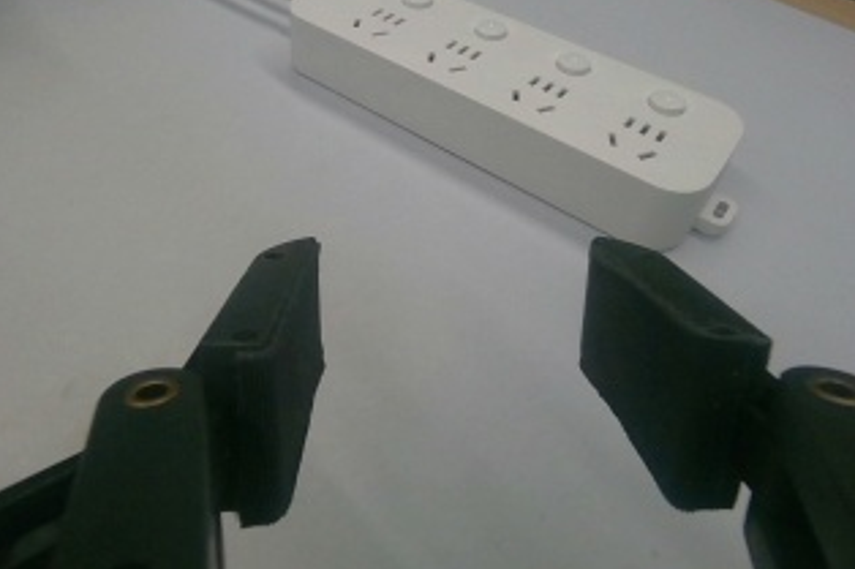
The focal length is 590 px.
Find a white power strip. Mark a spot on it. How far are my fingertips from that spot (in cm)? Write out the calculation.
Where the fingertips would meet: pixel (435, 279), depth ≈ 11.2 cm
White power strip: pixel (611, 142), depth ≈ 21.9 cm
Ahead = object depth − fingertip depth = 21.9 − 11.2 = 10.7 cm
Right of the fingertips ≈ 7.4 cm
Down from the fingertips ≈ -4.4 cm
Straight-line distance = √(ahead² + right² + down²) = √(10.7² + 7.4² + (-4.4)²) = 13.7 cm
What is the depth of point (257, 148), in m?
0.25
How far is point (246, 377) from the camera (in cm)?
6.7
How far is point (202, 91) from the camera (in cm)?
27.9
